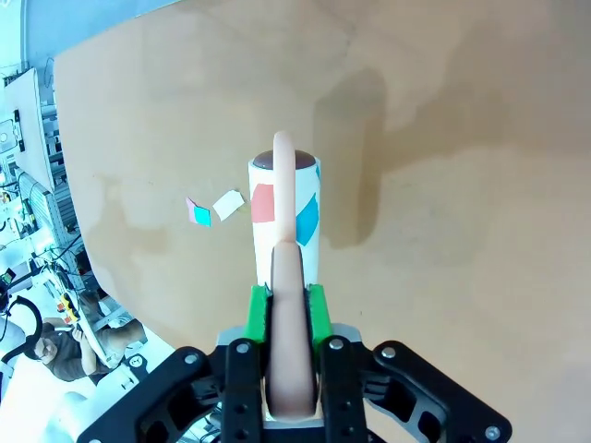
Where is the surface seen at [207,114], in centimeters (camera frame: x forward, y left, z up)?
(32.9, 9.3, 11.8)

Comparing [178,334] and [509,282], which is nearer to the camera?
[509,282]

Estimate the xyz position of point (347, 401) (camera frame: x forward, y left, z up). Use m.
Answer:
(0.087, -0.015, -0.050)

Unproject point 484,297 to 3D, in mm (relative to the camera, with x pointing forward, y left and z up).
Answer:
(232, -149, -55)

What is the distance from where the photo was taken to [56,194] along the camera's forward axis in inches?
51.94

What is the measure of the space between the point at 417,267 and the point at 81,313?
6.319 feet

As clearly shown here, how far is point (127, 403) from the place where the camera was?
83mm

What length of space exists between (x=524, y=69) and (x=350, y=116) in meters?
0.134

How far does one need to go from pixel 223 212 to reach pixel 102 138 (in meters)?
0.305

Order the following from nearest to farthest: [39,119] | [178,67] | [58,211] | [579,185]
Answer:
[579,185], [178,67], [39,119], [58,211]

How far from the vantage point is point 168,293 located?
53.5 cm

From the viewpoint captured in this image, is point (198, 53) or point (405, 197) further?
point (198, 53)

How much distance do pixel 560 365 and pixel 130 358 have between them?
2.935ft

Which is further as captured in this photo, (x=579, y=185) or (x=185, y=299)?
(x=185, y=299)

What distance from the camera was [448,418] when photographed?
0.257ft

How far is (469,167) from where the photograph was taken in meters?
0.205

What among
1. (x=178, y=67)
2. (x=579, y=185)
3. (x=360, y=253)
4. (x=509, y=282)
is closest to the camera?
(x=579, y=185)

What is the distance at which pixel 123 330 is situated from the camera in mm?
2112

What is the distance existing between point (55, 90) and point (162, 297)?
52.2 centimetres

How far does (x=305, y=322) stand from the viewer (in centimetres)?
13.2

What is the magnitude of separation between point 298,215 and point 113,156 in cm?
43.3

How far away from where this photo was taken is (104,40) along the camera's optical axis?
1.272 ft

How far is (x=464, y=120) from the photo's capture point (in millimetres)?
194
